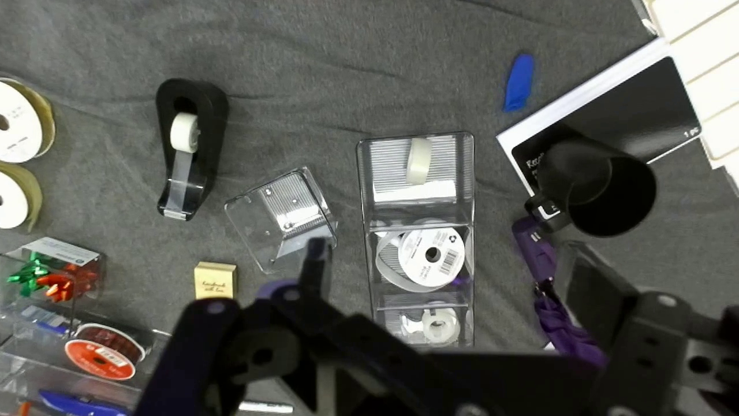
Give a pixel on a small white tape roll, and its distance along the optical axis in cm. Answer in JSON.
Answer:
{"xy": [420, 161], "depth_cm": 47.3}

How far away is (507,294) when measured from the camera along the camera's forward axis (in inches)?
23.03

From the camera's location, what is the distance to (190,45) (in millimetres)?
490

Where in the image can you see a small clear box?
(283, 219)

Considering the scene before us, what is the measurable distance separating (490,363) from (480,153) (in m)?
0.45

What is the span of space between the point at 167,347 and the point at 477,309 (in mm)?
550

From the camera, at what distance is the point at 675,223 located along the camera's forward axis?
538 mm

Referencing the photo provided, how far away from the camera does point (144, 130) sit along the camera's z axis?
0.53 m

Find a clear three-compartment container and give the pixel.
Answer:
(364, 190)

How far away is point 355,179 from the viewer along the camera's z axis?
0.54 metres

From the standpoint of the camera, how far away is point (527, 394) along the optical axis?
0.09m

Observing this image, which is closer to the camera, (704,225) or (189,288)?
(704,225)

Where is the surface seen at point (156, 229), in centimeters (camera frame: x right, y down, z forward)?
(-29.6, 2.7, 58.4)

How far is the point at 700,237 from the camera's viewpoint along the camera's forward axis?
0.54 metres

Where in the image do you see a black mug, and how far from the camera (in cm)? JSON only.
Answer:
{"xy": [600, 190], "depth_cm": 47.3}

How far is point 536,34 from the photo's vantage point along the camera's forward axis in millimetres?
465

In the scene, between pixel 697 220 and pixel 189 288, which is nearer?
pixel 697 220

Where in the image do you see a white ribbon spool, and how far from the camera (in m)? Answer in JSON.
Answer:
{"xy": [432, 255], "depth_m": 0.546}

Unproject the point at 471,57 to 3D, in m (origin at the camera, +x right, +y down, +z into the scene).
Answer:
(0.114, -0.172, 0.478)

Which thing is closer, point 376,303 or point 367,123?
point 367,123

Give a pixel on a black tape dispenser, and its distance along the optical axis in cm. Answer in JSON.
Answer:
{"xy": [190, 144], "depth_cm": 47.5}

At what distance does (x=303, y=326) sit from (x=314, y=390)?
17 millimetres

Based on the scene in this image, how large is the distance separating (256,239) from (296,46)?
256mm
